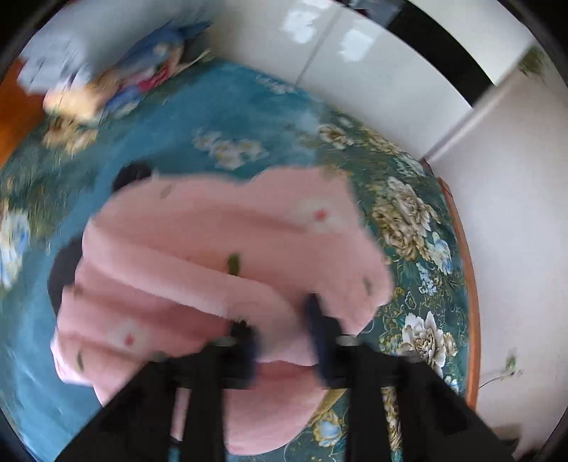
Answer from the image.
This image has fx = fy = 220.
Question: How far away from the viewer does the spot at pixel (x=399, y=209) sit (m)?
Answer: 0.699 m

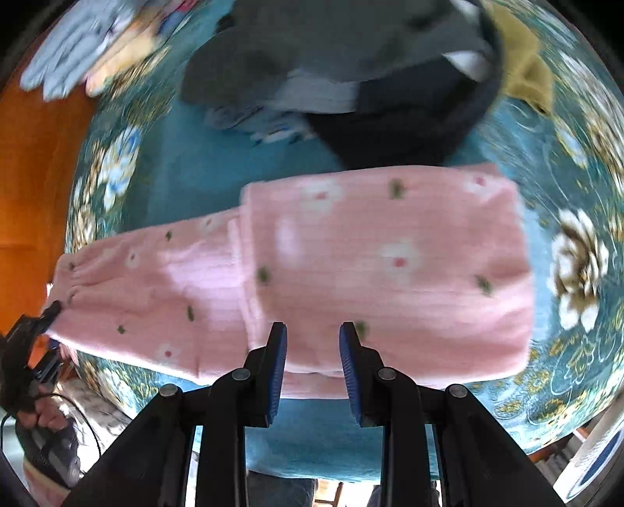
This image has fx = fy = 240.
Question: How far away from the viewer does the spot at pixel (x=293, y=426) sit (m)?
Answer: 0.257 m

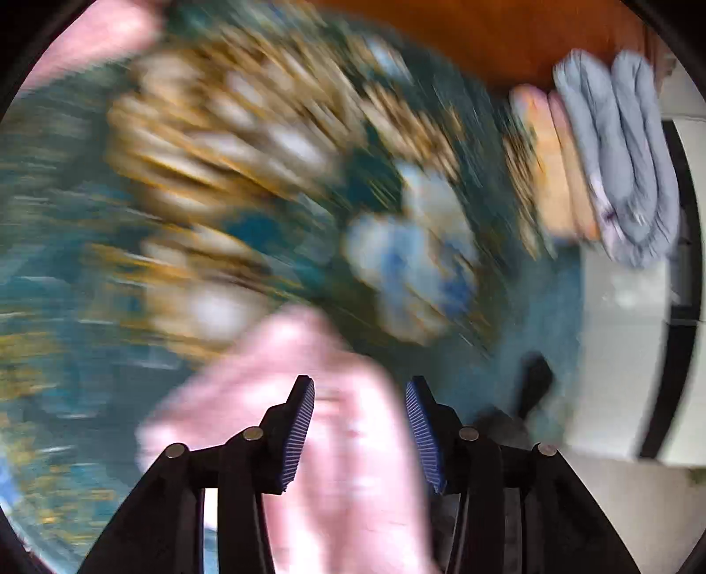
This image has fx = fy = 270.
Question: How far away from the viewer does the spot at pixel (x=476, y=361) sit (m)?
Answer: 0.363 m

